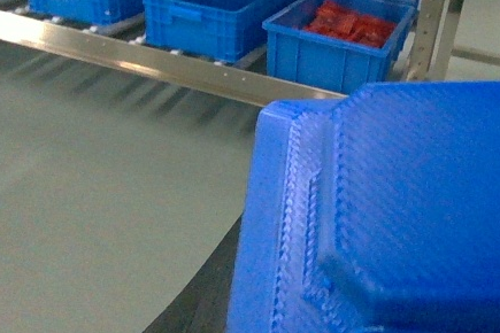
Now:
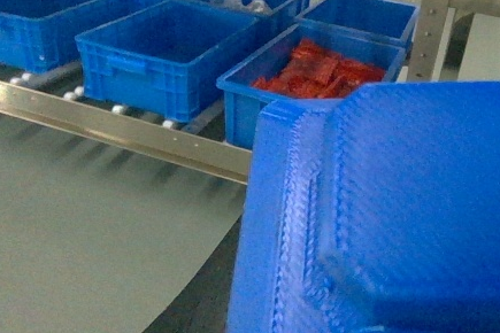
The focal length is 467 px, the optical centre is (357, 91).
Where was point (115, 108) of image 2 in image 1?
[173, 51]
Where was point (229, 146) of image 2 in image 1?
[273, 79]
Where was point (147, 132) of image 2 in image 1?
[201, 69]
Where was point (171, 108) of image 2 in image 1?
[221, 50]
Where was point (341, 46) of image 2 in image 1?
[359, 5]
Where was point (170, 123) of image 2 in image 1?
[220, 63]
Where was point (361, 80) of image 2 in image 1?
[377, 33]
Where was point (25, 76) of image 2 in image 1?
[93, 28]
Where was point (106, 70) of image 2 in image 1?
[166, 19]
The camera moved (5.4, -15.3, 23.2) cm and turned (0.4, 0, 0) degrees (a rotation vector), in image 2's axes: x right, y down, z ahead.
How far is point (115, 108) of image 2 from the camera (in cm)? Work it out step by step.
Match in image 1: (173, 51)
Lens distortion: small
Corrected for the turn = (173, 51) rotated by (-0.4, 0, 0) degrees = (173, 54)
Shift in x = 173 − 115 = 58 px
Pixels from centre = 173 − 357 = -184 px
Depth = (focal length × move right − pixels from centre × move ahead) / shift = (467 × 5.4 − (-184) × 23.2) / 58 = (2521.8 − (-4268.8)) / 58 = 6790.6 / 58 = 117.1 cm
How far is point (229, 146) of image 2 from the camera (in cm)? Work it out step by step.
Match in image 1: (273, 79)
Lens distortion: small
Corrected for the turn = (273, 79) rotated by (-0.4, 0, 0) degrees = (273, 82)
Shift in y = 82 − 146 = -64 px
Pixels from centre = 82 − 91 = -9 px
Depth = (focal length × move down − pixels from centre × move ahead) / shift = (467 × (-15.3) − (-9) × 23.2) / (-64) = (-7145.1 − (-208.8)) / (-64) = -6936.3 / (-64) = 108.4 cm
